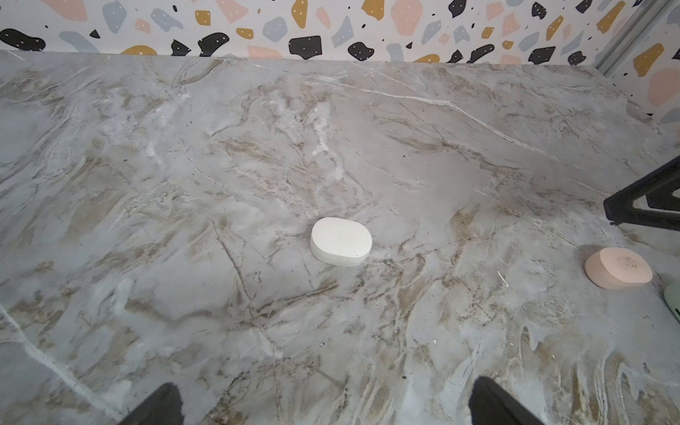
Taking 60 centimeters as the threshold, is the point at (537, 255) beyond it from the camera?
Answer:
No
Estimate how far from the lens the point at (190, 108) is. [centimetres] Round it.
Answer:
38
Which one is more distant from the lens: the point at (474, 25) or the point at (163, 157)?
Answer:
point at (474, 25)
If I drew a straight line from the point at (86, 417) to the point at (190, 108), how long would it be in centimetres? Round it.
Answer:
32
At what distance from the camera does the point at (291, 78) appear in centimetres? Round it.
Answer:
46
